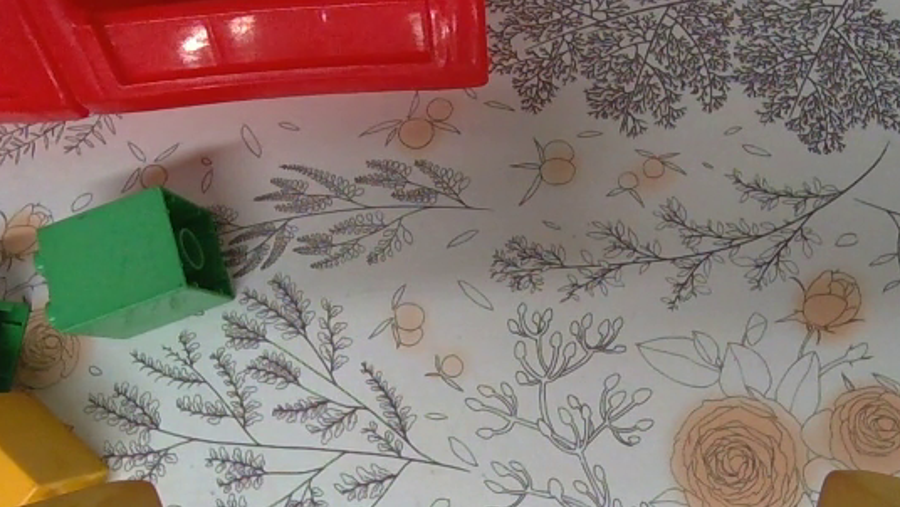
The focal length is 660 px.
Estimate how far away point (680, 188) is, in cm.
20.8
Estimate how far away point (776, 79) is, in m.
0.212
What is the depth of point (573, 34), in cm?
21.9
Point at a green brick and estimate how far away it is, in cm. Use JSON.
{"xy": [126, 262], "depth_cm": 18.1}
